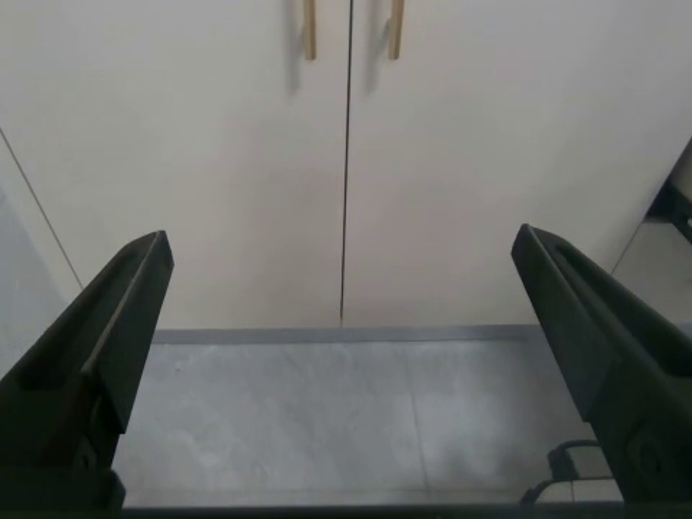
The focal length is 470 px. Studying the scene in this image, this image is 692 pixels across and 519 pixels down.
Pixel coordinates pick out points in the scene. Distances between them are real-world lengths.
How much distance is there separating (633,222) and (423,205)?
11.55 inches

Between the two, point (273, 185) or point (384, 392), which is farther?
point (384, 392)

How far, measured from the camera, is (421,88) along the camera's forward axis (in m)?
0.495

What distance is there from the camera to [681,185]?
0.616m

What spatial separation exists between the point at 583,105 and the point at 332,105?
0.898ft

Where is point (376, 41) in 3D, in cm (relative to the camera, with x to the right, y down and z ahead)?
(2.9, -21.2, 45.7)

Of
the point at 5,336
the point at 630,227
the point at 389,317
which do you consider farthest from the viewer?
the point at 389,317

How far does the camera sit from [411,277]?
70.1 centimetres

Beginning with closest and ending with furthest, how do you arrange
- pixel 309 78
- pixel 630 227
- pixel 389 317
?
pixel 309 78 < pixel 630 227 < pixel 389 317

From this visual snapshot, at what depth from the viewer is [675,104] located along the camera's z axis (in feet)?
1.763

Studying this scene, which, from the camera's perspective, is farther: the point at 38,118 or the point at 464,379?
the point at 464,379

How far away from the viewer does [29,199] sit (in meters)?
0.546

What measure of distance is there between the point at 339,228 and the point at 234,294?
20.0 cm

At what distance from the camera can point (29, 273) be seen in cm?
60.5

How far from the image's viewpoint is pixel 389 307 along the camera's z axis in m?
0.746

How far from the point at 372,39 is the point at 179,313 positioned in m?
0.488

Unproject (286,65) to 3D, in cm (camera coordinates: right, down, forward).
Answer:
(-6.1, -19.4, 46.4)

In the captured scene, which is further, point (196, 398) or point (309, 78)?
point (196, 398)

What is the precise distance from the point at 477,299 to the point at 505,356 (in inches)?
7.78

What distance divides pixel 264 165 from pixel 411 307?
1.121 ft

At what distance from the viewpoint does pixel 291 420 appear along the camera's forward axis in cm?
75.9

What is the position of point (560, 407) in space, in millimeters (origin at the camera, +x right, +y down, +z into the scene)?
(358, 248, 809)

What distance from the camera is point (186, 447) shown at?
708 mm
